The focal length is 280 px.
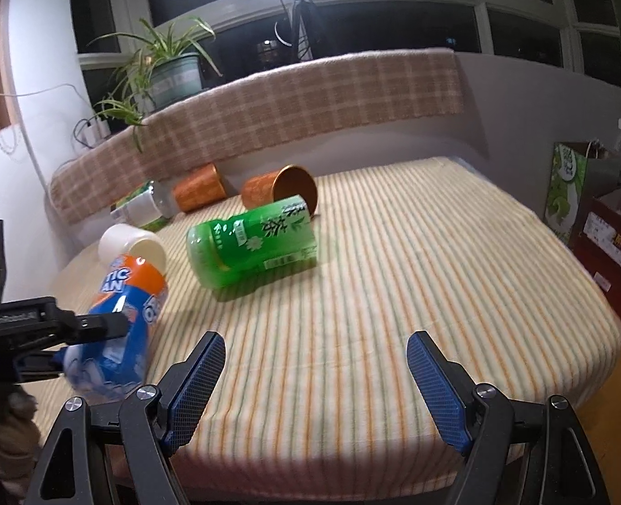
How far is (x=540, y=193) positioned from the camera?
1.709 feet

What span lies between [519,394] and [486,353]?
3.8 cm

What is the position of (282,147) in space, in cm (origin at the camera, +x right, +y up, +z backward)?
(-4.9, 18.2, -46.2)

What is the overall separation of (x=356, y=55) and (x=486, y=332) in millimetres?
438

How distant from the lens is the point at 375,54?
37.0 centimetres

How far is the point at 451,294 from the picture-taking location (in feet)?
0.65

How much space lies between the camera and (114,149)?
1.402ft

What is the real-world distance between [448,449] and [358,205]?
28.4 centimetres

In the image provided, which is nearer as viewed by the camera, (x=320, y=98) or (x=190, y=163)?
(x=320, y=98)

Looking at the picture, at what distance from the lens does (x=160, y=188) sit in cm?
45.1

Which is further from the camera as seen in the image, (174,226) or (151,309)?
(174,226)

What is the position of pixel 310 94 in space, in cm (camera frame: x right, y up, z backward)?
(-0.1, 25.7, -40.7)

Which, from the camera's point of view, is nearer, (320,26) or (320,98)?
(320,98)

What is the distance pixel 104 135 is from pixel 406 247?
83.7 cm

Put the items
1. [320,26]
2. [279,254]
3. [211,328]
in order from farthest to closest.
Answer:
[320,26] > [279,254] > [211,328]

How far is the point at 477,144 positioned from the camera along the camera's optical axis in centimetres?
46.1

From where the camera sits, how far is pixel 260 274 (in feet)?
0.90

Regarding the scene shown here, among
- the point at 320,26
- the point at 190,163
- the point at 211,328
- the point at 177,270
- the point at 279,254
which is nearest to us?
the point at 211,328

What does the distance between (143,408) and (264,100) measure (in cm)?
45.6

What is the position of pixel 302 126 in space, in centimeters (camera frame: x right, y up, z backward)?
(-1.4, 21.2, -44.1)

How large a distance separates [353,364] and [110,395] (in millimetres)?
168

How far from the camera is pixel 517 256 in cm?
20.9

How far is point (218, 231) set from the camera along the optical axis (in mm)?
237
